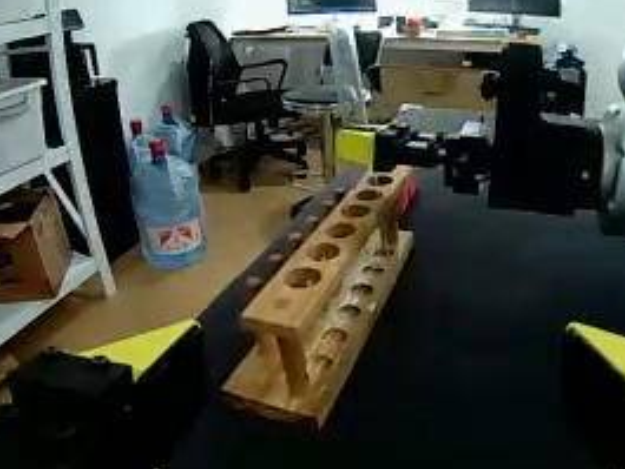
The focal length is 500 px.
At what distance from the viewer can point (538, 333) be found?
345 mm

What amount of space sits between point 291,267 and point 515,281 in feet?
0.714

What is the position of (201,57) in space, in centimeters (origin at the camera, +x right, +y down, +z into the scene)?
(-56.8, -85.2, 231.3)

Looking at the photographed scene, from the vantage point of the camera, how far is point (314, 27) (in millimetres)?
2857

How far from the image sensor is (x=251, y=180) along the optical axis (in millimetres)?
2700

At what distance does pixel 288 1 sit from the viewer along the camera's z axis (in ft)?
9.421

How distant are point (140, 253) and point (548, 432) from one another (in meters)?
1.968

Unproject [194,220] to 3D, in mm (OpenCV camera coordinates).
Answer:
(-459, -46, 1903)

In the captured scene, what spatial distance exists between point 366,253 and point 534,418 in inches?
8.48

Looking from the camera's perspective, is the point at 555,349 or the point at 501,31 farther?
the point at 501,31

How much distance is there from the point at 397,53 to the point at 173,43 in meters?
1.170

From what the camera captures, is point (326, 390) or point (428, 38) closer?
point (326, 390)

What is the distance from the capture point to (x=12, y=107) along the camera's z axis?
47.74 inches

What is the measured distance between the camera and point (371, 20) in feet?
8.707

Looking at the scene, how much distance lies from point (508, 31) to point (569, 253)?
228.9cm

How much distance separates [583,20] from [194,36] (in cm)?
207.8

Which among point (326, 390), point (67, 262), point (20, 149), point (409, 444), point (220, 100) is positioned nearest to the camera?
point (409, 444)

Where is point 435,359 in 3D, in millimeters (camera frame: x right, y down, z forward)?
(84, 91, 339)

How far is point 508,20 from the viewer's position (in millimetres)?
2406

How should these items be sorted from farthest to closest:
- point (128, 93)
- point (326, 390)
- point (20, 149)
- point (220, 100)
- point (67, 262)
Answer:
point (220, 100) → point (128, 93) → point (67, 262) → point (20, 149) → point (326, 390)

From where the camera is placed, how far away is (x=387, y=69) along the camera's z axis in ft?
5.516

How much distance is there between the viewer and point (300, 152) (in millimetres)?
2875
